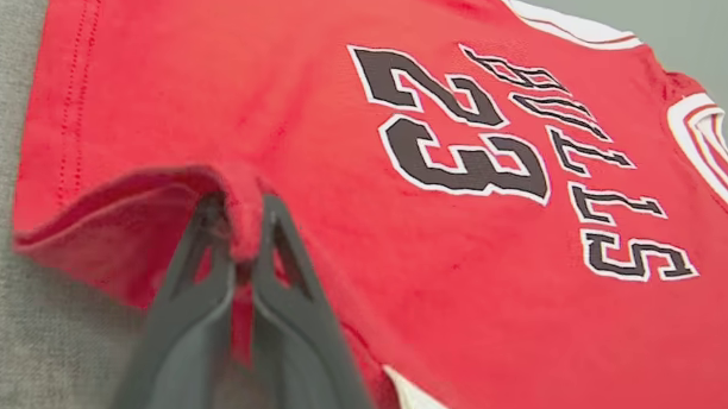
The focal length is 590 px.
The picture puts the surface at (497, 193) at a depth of 25 cm.
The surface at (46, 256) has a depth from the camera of 13 cm.
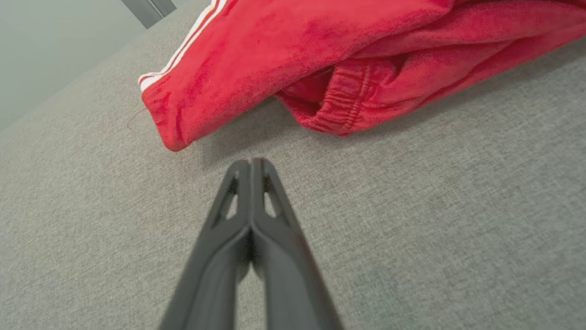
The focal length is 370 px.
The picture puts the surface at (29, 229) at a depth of 24 cm.
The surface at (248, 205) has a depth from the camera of 8 cm.
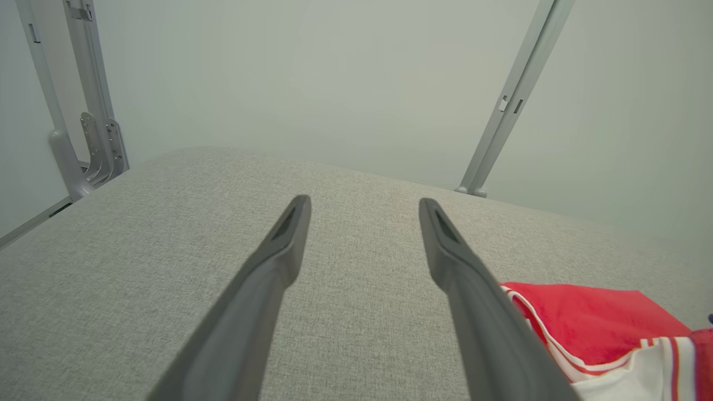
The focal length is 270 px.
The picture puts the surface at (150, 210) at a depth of 28 cm.
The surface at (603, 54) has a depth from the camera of 57 cm.
